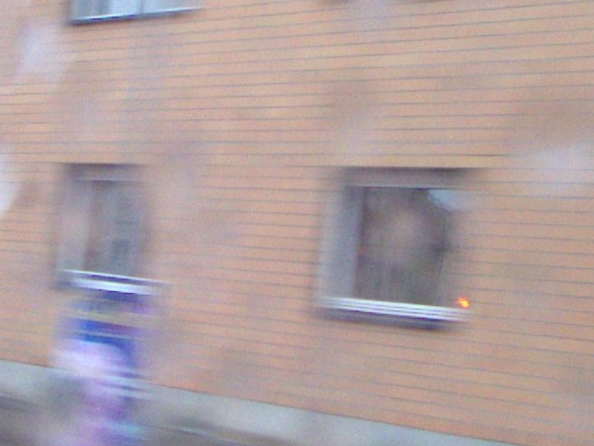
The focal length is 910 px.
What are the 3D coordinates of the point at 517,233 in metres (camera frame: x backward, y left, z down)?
(-9.02, -2.06, 0.12)

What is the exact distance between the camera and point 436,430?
901 cm

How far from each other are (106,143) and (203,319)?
2.57m

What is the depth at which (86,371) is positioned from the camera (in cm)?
795

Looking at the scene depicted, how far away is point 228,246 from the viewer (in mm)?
10349

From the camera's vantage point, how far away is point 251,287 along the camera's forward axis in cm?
1014

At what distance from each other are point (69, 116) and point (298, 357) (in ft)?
14.4

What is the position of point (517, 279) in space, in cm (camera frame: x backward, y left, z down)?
(-895, -207, 54)

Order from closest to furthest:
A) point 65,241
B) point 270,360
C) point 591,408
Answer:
point 591,408
point 270,360
point 65,241

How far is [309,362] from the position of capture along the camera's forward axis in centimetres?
970

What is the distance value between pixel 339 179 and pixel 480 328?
7.30ft

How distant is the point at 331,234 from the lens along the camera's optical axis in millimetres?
10000

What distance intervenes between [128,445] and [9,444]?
1147 mm

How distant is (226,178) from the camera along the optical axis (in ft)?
34.3

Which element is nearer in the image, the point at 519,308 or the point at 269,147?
the point at 519,308

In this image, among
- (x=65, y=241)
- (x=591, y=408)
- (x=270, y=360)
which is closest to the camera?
(x=591, y=408)

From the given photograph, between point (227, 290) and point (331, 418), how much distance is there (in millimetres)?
1855

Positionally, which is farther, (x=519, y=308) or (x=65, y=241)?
(x=65, y=241)

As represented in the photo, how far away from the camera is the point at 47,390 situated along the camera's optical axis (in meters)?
11.1

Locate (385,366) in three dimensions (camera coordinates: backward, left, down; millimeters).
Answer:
(-9352, -886, 1409)

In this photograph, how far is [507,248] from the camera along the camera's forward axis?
9049 millimetres

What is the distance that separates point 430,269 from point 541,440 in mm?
6087

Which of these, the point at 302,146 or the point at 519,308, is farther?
the point at 302,146
